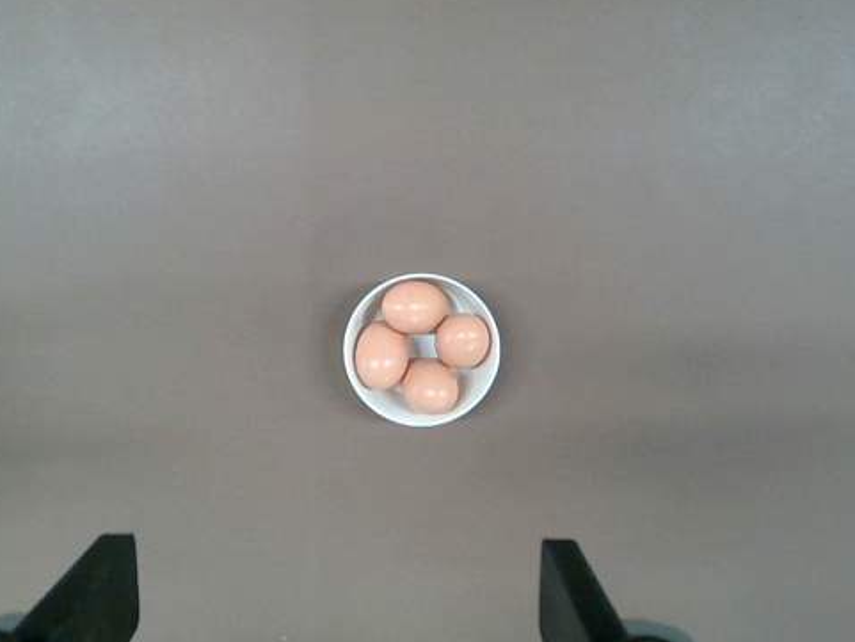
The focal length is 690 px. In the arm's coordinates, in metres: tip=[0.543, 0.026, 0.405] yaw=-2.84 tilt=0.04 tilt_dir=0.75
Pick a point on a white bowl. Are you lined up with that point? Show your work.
White bowl: pixel (388, 402)
Spot straight below the gripper: (389, 318)
Gap right in the picture ≈ -0.003 m
Gap up in the picture ≈ -0.069 m
Picture right, in the arm's axes = (cos(yaw), sin(yaw)) = (cos(-2.84), sin(-2.84)) = (-0.955, -0.297)
Picture up, in the arm's axes = (-sin(yaw), cos(yaw)) = (0.297, -0.955)
Move = gap right · picture right + gap up · picture up = -0.003 · (-0.955, -0.297) + (-0.069) · (0.297, -0.955) = (-0.018, 0.067) m
Goal = tip + move = (0.543, 0.026) + (-0.018, 0.067) = (0.525, 0.093) m
Distance to move = √((-0.018)² + 0.067²) = 0.069 m
Lined up (within 0.02 m)? 0.069 ≥ 0.02, so no
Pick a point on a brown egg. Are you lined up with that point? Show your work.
Brown egg: pixel (431, 388)
Spot straight below the gripper: (389, 318)
Gap right in the picture ≈ 0.030 m
Gap up in the picture ≈ -0.053 m
Picture right, in the arm's axes = (cos(yaw), sin(yaw)) = (cos(-2.84), sin(-2.84)) = (-0.955, -0.297)
Picture up, in the arm's axes = (-sin(yaw), cos(yaw)) = (0.297, -0.955)
Move = gap right · picture right + gap up · picture up = 0.030 · (-0.955, -0.297) + (-0.053) · (0.297, -0.955) = (-0.044, 0.042) m
Goal = tip + move = (0.543, 0.026) + (-0.044, 0.042) = (0.499, 0.068) m
Distance to move = √((-0.044)² + 0.042²) = 0.061 m
Lined up (within 0.02 m)? 0.061 ≥ 0.02, so no
